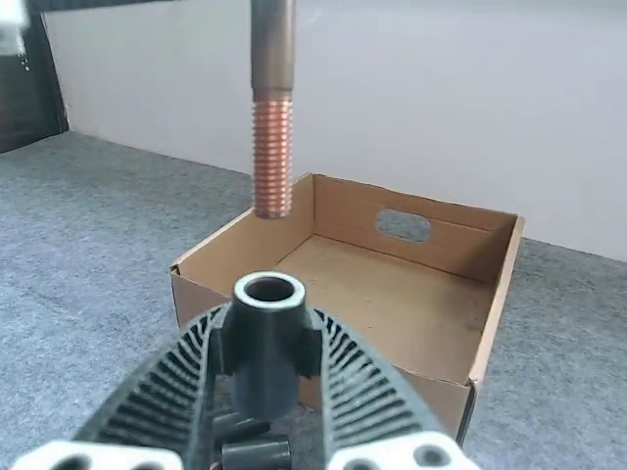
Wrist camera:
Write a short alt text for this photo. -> A gripper holds a dark cylindrical sleeve beneath a copper-coloured threaded rod, with an empty cardboard box on a grey carpet behind.
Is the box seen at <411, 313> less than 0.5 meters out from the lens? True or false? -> True.
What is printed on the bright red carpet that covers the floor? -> The carpet is not red but a speckled bluish grey, and no print is visible on it.
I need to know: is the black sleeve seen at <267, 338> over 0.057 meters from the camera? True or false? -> True.
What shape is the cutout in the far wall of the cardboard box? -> It is an elongated oval with rounded ends.
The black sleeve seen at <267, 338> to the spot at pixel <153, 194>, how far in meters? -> 0.48 meters.
